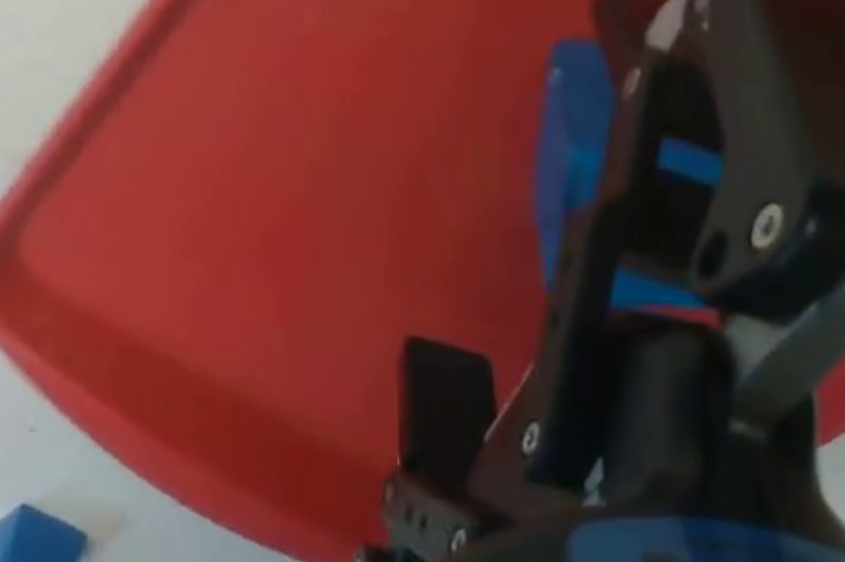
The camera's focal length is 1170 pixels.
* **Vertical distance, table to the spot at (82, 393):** 1 inch.
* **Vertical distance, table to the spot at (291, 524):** 1 inch.
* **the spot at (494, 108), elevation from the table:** 0 inches.
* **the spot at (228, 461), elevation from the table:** 1 inch.
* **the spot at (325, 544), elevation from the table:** 1 inch.
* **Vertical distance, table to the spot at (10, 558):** 1 inch.
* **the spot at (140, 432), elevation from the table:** 1 inch.
